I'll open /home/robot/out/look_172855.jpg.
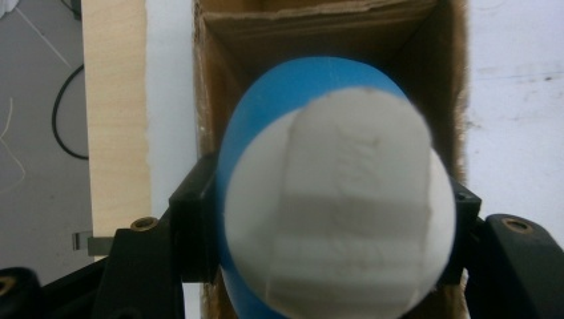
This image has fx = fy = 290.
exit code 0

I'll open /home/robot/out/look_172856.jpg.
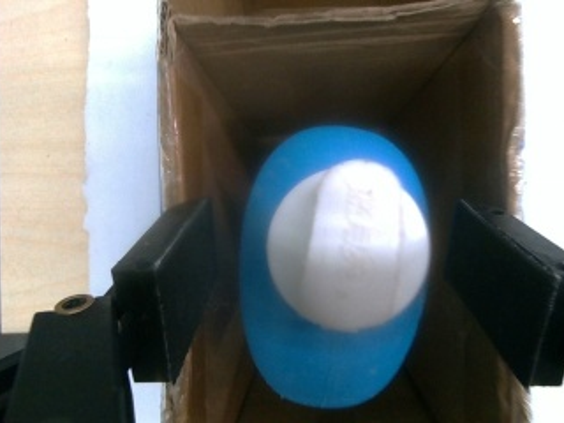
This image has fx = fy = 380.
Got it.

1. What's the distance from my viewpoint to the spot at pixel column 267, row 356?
10.3 cm
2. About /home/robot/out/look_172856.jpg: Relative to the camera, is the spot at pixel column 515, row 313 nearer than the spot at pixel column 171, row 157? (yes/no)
yes
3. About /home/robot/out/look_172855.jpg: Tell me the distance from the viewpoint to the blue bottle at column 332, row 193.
6.1 cm
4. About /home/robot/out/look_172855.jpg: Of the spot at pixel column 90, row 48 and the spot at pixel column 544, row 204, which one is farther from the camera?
the spot at pixel column 90, row 48
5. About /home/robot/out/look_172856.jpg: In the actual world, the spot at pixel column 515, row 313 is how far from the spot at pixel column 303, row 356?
5.0 cm
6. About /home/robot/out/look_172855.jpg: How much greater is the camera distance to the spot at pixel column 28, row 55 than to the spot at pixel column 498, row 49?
74.5 cm
